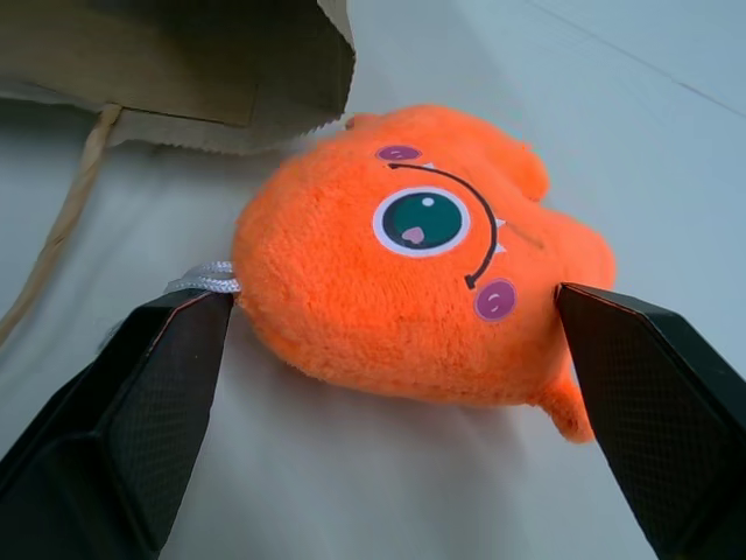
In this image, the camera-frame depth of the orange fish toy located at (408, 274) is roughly 10 cm.
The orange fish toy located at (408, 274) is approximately 7 cm in width.
